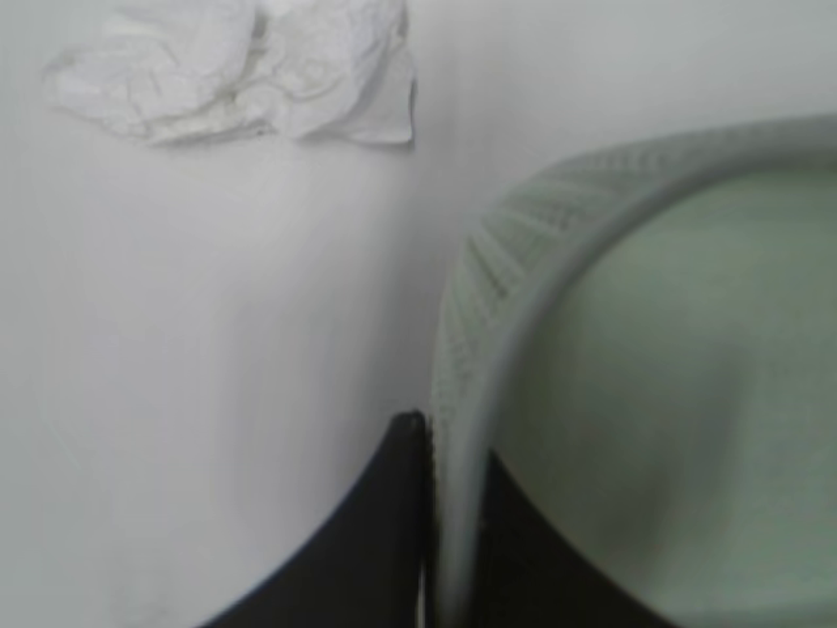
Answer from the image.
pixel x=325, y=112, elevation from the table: 2.3 cm
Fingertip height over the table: 10.2 cm
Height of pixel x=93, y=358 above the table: 0.0 cm
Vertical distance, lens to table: 20.9 cm
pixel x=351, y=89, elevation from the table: 2.8 cm
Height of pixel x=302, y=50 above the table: 1.8 cm
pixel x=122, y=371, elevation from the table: 0.0 cm
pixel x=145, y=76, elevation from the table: 1.9 cm
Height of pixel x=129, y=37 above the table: 1.7 cm
